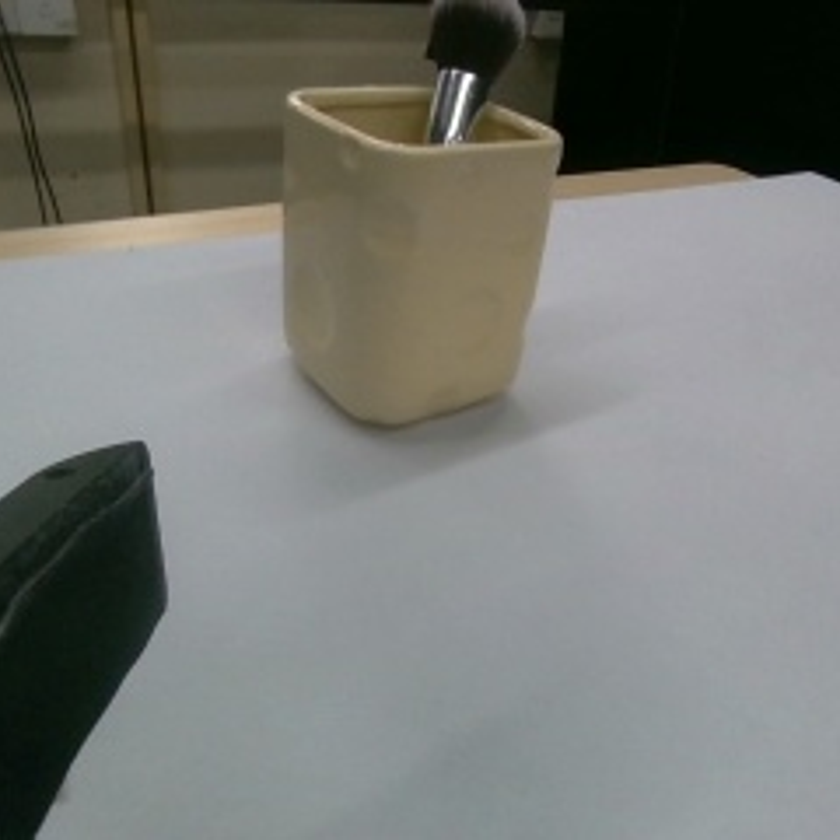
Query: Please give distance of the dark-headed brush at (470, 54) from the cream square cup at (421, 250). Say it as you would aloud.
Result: nine centimetres
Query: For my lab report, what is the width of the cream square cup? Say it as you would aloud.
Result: ten centimetres
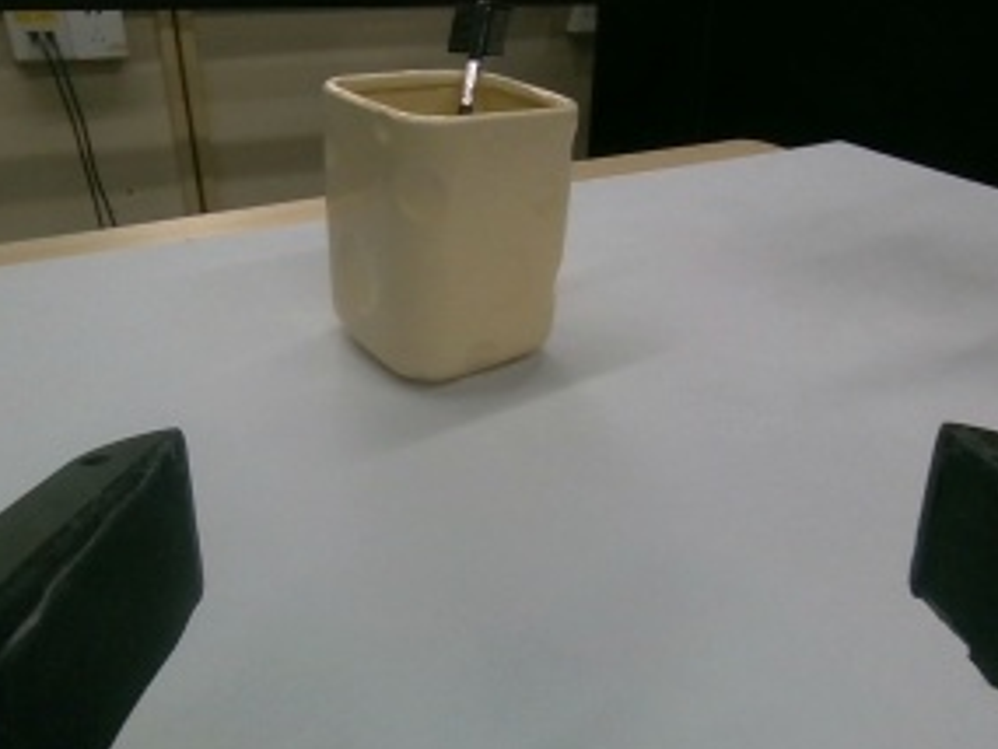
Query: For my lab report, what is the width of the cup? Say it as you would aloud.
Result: nine centimetres
